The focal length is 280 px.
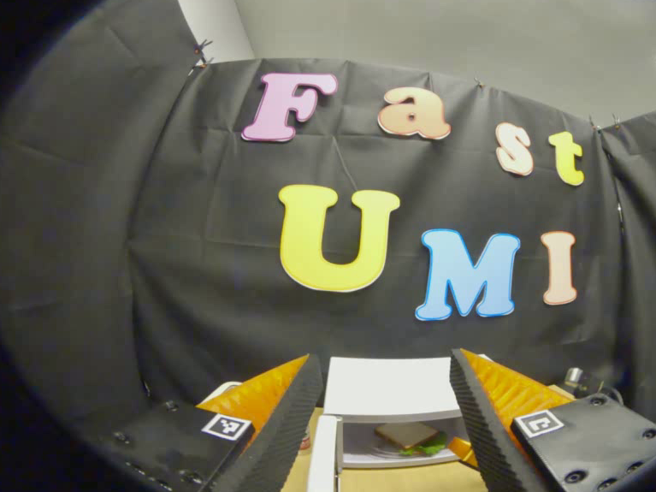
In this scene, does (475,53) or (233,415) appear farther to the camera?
(475,53)

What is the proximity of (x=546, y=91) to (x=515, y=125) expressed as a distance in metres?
1.61

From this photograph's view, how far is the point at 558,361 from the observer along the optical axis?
663 millimetres

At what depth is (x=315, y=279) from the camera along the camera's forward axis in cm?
75.4

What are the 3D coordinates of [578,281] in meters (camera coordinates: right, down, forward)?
(0.953, 0.176, 0.720)

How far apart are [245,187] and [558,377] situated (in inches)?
53.46

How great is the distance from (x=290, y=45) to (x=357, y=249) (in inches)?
89.06

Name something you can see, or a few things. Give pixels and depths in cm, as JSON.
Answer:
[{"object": "microwave oven", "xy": [385, 389], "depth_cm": 48.9}, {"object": "sandwich", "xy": [415, 438], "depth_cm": 48.1}]

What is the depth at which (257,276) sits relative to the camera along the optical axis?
75.3cm

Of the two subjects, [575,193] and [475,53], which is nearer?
[575,193]

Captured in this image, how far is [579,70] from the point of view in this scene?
1.01 meters

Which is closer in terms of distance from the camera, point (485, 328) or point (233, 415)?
point (233, 415)

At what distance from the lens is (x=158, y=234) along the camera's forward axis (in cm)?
74.3

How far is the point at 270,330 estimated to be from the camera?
0.74 metres

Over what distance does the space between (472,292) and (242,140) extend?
0.93 meters

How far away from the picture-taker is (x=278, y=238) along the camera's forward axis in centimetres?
77.3

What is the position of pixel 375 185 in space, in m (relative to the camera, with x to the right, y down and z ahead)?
(0.143, -0.211, 0.807)

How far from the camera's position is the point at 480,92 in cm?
82.8
